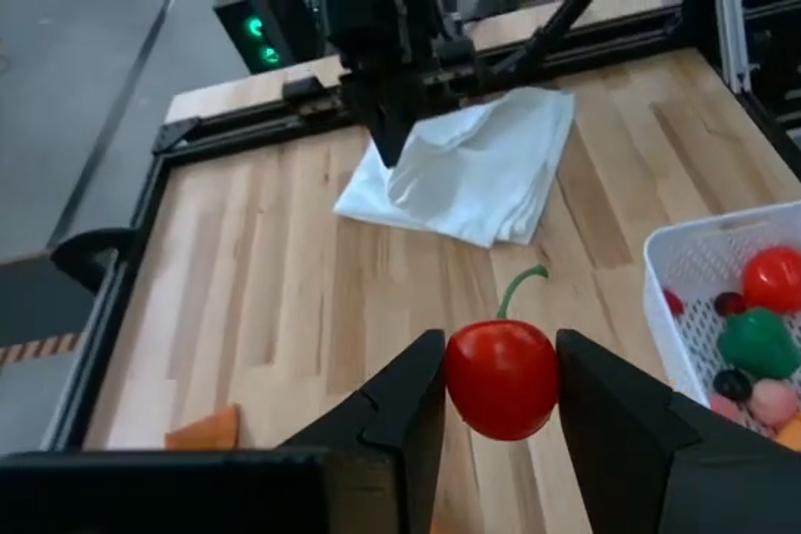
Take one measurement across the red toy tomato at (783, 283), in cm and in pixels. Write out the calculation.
True size ≈ 5.1 cm
Edge pixels: (783, 246), (783, 312)
Apparent size = 312 - 246 = 66 px
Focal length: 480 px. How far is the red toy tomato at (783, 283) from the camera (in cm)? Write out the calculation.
Depth = focal length × true size / apparent size = 480 × 5.1 / 66 = 37.1 cm
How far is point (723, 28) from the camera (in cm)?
55.8
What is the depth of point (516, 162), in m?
0.542
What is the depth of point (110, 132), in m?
2.449
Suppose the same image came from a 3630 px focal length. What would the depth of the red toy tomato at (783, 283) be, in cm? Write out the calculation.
Depth = focal length × true size / apparent size = 3630 × 5.1 / 66 = 280.5 cm
